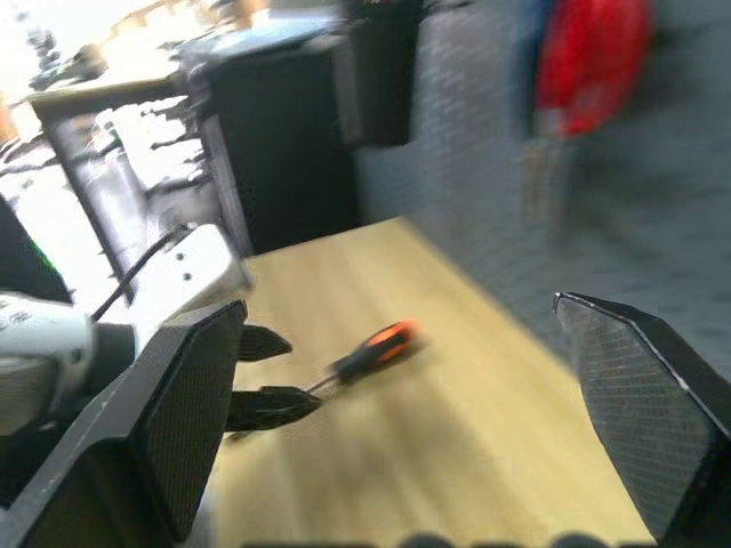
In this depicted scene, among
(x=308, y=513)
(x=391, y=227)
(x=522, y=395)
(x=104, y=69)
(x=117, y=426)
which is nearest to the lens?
(x=117, y=426)

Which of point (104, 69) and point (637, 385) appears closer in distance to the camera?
point (637, 385)

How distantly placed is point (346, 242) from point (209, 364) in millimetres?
508

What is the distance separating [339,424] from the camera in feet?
1.125

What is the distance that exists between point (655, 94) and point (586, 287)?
0.136m

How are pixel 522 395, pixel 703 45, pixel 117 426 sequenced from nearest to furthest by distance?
pixel 117 426
pixel 703 45
pixel 522 395

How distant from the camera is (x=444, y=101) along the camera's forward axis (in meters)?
0.435

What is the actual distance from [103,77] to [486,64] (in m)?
0.996

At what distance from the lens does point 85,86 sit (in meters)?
0.978

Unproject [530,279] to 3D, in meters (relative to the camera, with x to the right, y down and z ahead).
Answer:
(0.145, 0.004, 0.380)

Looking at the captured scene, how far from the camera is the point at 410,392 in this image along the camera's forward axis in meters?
0.360

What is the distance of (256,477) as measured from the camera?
313 mm

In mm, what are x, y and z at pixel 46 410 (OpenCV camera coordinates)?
(-150, 65, 212)

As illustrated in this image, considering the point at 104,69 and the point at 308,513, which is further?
the point at 104,69

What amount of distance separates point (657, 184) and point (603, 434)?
21.2 centimetres

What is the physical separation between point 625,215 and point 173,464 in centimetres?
28.3

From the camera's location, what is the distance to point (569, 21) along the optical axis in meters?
0.231

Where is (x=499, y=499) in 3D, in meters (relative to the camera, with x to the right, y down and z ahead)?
(0.087, 0.141, 0.278)

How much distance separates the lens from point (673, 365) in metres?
0.068

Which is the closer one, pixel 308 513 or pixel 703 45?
pixel 703 45

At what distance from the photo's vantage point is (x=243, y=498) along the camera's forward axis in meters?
0.302

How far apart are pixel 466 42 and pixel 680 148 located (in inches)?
8.24

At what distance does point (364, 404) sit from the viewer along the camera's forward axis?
35.5 centimetres
